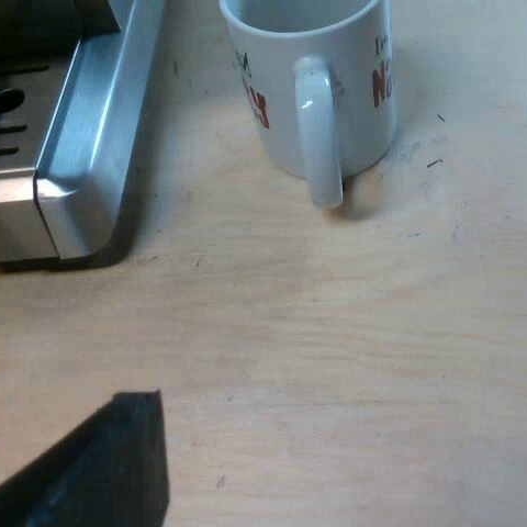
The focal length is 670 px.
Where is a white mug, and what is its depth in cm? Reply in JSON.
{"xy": [314, 82], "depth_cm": 30.0}
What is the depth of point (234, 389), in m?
0.307
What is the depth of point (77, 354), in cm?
32.6
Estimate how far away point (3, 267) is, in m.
0.363
